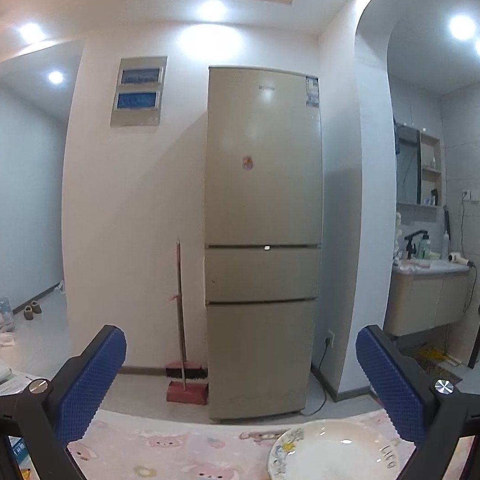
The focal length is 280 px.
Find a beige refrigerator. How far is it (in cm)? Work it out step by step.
Pixel: (263, 180)
Edge pixels: (205, 243), (321, 243)
Size in the image = 321 - 205 = 116 px
Actual size ≈ 51.2 cm
Distance = focal length * actual size / size in the image = 280 * 51.2 / 116 = 123.6 cm
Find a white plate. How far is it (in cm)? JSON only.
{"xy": [328, 464], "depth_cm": 31.7}
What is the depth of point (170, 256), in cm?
160.5
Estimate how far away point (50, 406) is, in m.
0.058
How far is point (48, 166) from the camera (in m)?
2.912
